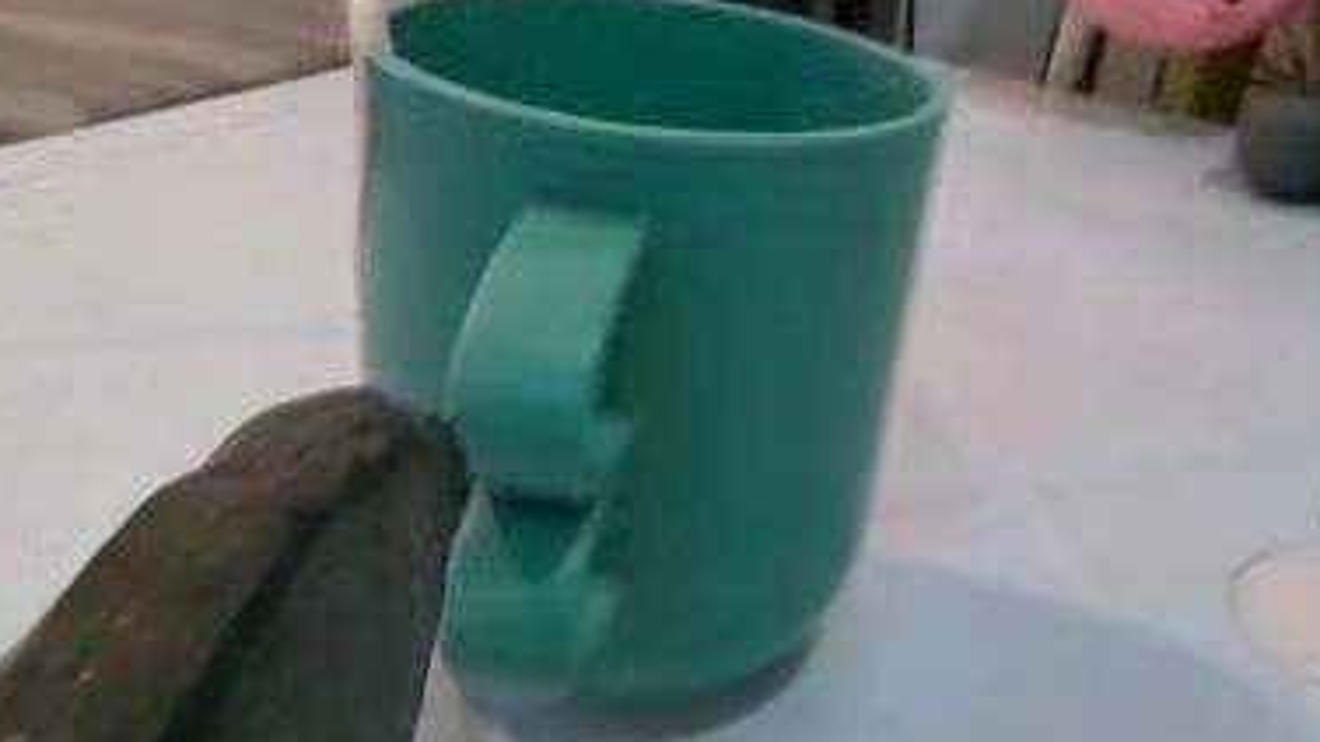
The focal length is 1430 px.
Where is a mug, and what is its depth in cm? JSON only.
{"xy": [652, 327], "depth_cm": 17.0}
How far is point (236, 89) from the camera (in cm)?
47.8
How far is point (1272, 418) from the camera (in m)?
0.349
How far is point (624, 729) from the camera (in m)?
0.213
